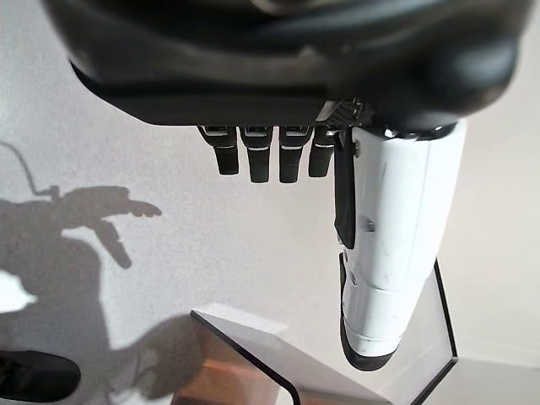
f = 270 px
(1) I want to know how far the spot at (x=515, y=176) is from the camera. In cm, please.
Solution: 108.0 cm
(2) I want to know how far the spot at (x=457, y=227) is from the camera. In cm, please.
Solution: 130.2 cm
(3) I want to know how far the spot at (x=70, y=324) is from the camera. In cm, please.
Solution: 45.7 cm
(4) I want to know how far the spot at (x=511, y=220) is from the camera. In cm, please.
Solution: 113.3 cm
